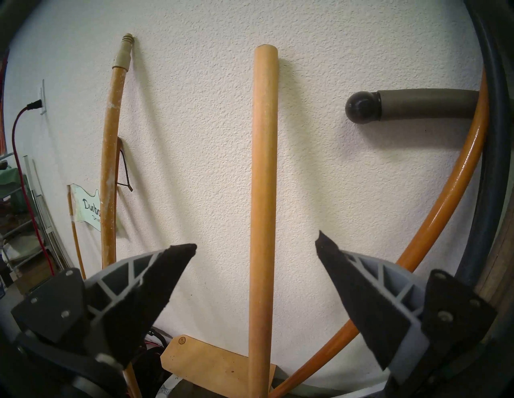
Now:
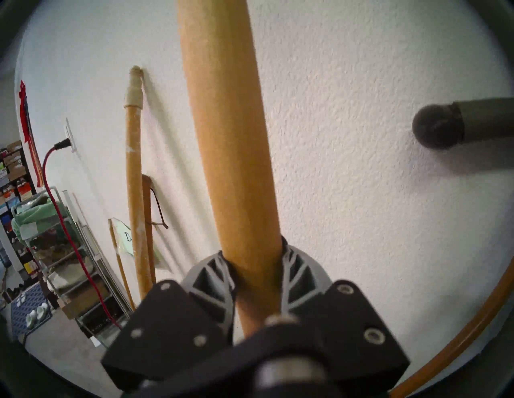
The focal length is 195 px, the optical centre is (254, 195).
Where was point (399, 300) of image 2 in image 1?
hidden
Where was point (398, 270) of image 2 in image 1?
[333, 226]
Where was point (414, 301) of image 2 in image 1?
hidden
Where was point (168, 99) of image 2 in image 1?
[154, 66]
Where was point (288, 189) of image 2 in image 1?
[250, 154]
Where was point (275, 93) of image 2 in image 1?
[249, 73]
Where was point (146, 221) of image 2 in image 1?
[113, 179]
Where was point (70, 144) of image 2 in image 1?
[41, 105]
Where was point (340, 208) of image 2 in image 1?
[290, 172]
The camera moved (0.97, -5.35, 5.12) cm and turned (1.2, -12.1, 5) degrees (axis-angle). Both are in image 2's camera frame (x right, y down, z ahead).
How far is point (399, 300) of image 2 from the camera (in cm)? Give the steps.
Same point in image 1: hidden, so can't triangulate
Depth ≈ 23.7 cm
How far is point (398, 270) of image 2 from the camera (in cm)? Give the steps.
Same point in image 1: (333, 226)
Lens distortion: too large to triangulate
Depth ≈ 22.3 cm
